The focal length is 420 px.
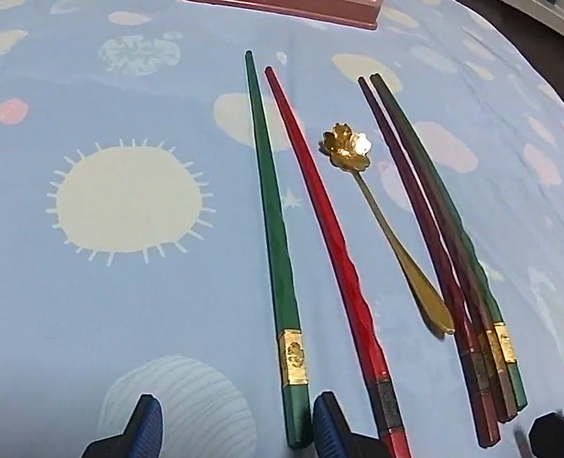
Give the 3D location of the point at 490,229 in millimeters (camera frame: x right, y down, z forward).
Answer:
(116, -3, 216)

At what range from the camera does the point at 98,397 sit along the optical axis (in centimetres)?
11.2

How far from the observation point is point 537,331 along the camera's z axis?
0.179 m

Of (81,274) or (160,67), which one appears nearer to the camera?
(81,274)

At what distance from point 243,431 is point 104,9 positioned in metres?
0.305

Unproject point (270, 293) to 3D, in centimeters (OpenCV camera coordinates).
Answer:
(-0.4, 2.3, 15.4)

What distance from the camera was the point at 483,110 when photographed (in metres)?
0.319

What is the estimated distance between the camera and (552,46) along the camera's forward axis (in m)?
0.812

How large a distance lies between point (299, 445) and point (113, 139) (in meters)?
0.153

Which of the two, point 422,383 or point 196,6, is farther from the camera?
point 196,6

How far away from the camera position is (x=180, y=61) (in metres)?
0.241

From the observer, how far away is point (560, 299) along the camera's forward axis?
201 mm

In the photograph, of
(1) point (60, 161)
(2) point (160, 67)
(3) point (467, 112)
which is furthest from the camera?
(3) point (467, 112)

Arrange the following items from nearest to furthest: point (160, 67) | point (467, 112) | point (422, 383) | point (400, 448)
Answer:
point (400, 448), point (422, 383), point (160, 67), point (467, 112)

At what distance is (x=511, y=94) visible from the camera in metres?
0.377

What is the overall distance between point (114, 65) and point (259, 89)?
0.087 metres

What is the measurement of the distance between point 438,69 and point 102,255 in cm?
33.0

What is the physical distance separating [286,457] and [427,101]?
264mm

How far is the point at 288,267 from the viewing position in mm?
161

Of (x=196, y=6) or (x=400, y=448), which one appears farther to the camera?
(x=196, y=6)

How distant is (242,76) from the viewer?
24.6 centimetres

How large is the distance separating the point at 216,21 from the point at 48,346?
0.875 feet

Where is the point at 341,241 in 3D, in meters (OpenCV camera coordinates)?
(0.025, 0.005, 0.175)
